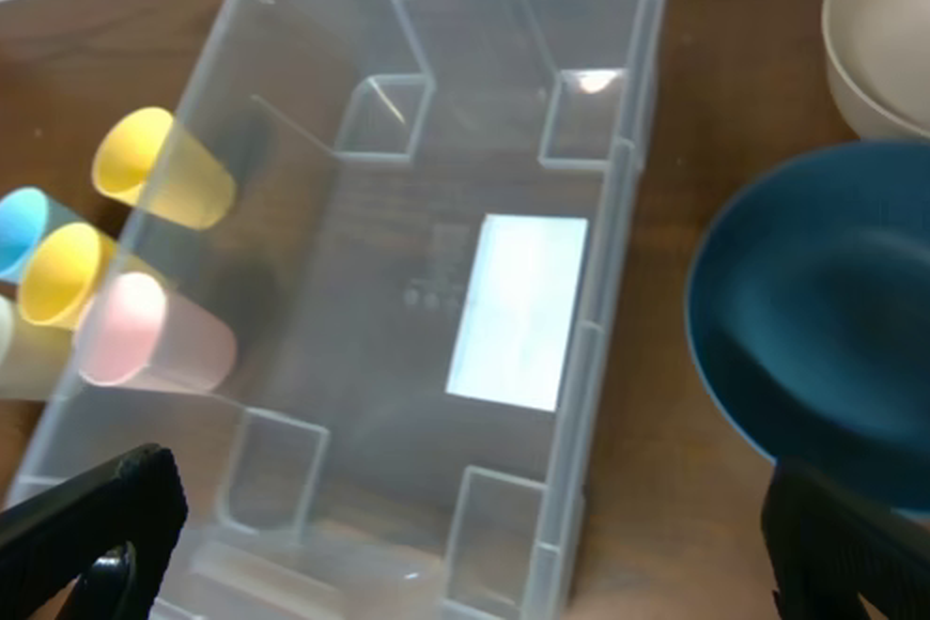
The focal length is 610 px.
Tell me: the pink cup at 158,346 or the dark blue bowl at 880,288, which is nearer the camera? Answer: The dark blue bowl, by the look of it.
